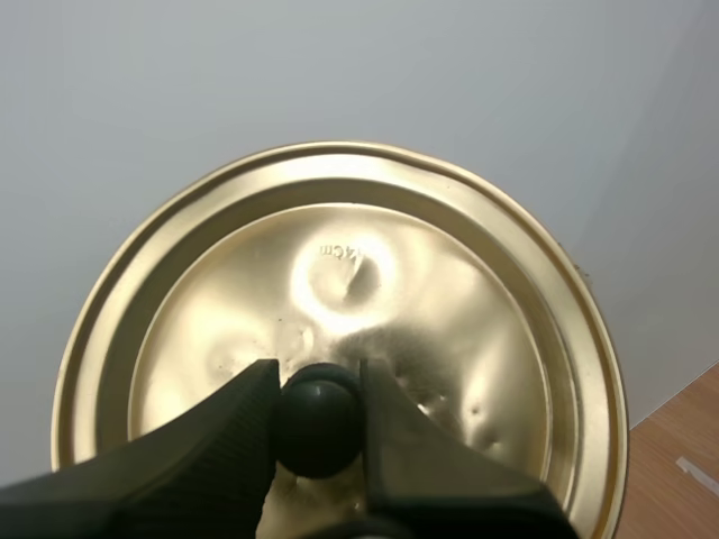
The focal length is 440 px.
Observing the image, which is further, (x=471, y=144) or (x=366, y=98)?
(x=471, y=144)

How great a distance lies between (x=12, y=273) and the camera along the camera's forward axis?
0.270 m

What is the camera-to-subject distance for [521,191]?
0.359m

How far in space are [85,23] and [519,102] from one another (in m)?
0.286

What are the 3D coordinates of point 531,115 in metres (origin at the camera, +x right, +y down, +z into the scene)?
(0.128, -0.118, 0.338)

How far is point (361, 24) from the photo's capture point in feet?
0.912

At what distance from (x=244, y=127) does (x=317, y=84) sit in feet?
0.178

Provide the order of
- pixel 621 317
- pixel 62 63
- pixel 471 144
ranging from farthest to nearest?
pixel 621 317 > pixel 471 144 > pixel 62 63

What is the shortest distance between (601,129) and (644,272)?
0.582 ft

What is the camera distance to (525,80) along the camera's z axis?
0.326 metres

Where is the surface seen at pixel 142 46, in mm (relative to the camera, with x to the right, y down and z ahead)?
(-130, -127, 250)

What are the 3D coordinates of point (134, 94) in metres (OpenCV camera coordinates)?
(-0.139, -0.102, 0.258)

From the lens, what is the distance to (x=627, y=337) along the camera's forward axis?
488 millimetres

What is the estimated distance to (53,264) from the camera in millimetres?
274

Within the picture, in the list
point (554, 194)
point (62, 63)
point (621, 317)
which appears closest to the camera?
point (62, 63)

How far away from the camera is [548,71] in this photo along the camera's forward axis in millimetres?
330

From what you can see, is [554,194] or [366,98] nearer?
[366,98]

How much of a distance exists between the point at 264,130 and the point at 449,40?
0.141 metres

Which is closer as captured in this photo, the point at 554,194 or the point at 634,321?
the point at 554,194

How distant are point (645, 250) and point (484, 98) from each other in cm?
25.8

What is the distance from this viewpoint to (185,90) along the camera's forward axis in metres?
0.265

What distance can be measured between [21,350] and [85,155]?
0.459 ft

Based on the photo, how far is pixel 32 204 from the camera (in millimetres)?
260
